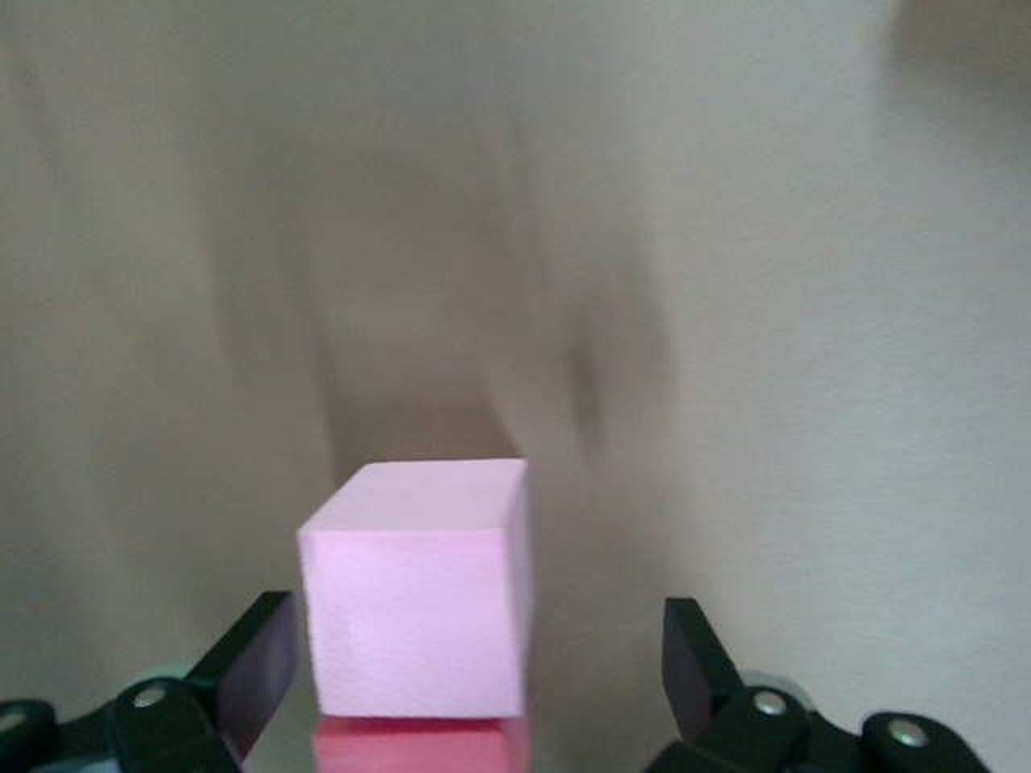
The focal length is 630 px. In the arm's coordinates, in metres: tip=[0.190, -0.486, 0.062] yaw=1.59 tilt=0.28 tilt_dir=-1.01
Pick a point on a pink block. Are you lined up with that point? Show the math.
Pink block: pixel (416, 551)
Going straight down, the gripper lands at: (481, 629)
Error right in the image ≈ -0.016 m
Error up in the image ≈ 0.023 m
Image right, in the arm's axes = (cos(yaw), sin(yaw)) = (cos(1.59), sin(1.59)) = (-0.019, 1.000)
Image up, in the arm's axes = (-sin(yaw), cos(yaw)) = (-1.000, -0.019)
Move = error right · image right + error up · image up = -0.016 · (-0.019, 1.000) + 0.023 · (-1.000, -0.019) = (-0.023, -0.016) m
Target = tip + move = (0.190, -0.486) + (-0.023, -0.016) = (0.167, -0.502) m
Length of the move = √((-0.023)² + (-0.016)²) = 0.028 m
Lined up (within 0.02 m)? 0.028 ≥ 0.02, so no
